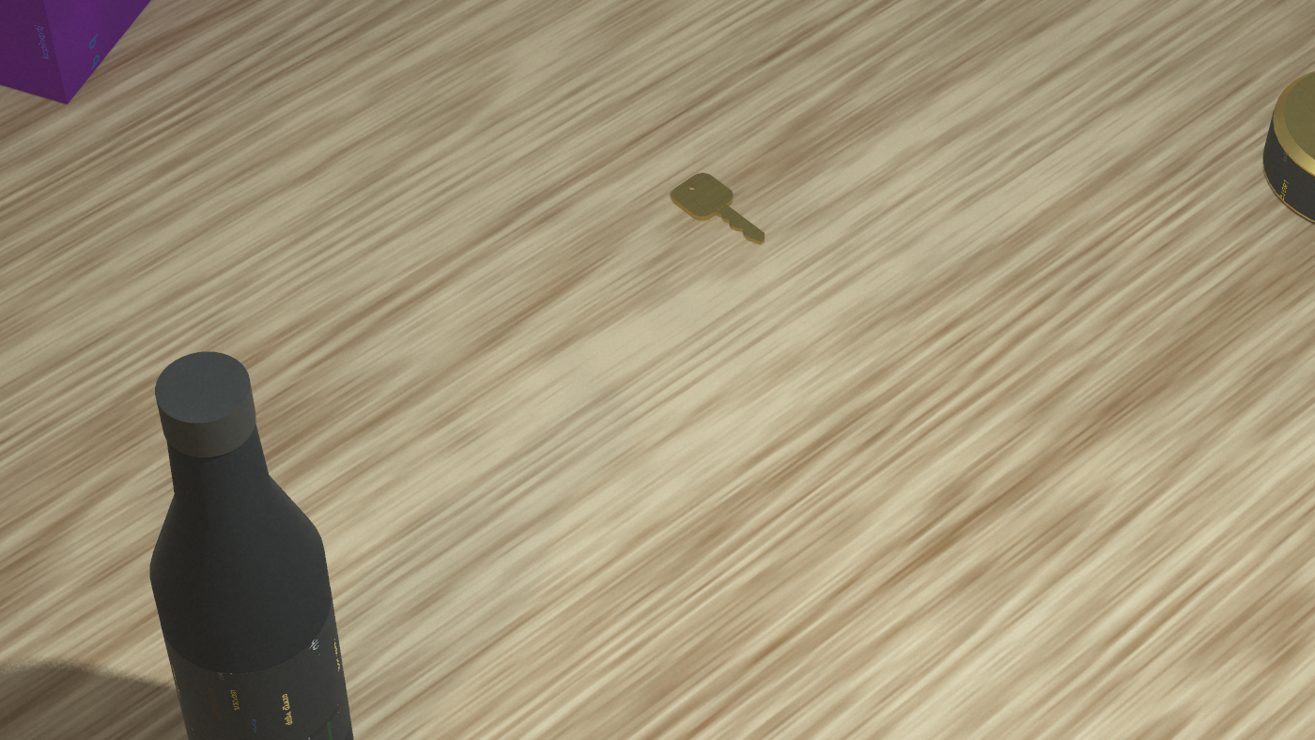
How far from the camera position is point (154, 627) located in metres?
1.03

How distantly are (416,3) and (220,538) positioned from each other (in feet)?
1.64

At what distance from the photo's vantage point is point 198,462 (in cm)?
82.0

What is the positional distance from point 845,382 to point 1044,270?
11.5 cm

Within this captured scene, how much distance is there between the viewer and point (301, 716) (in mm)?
913

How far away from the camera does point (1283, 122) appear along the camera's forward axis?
3.874ft

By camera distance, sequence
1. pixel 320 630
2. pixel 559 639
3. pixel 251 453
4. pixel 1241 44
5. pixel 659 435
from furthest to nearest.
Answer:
pixel 1241 44 > pixel 659 435 > pixel 559 639 > pixel 320 630 > pixel 251 453

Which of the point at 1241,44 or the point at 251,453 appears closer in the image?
the point at 251,453

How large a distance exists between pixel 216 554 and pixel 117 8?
48.5cm

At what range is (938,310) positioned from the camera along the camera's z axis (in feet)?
3.77

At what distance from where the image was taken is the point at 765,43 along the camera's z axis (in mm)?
1266

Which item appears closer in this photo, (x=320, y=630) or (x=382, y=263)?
(x=320, y=630)

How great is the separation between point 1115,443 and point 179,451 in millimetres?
448

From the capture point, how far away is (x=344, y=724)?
94.8 cm

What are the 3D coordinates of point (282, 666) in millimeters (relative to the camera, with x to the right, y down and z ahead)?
(-129, 102, 885)

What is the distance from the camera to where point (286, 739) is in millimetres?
917

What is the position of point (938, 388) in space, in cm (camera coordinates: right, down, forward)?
(12.3, 0.8, 112.0)
